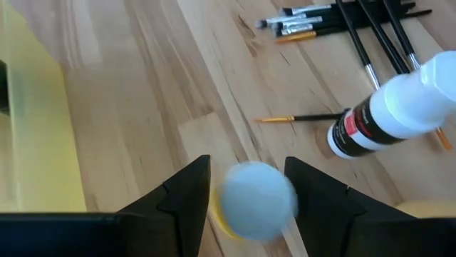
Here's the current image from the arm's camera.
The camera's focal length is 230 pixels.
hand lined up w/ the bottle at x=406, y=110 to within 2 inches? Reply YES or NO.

NO

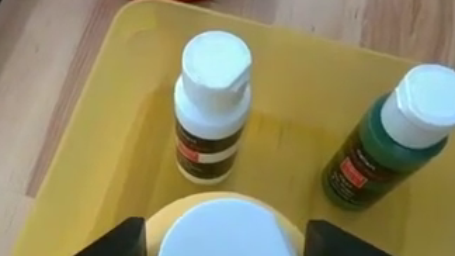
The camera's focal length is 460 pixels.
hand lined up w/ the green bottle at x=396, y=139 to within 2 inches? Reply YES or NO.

NO

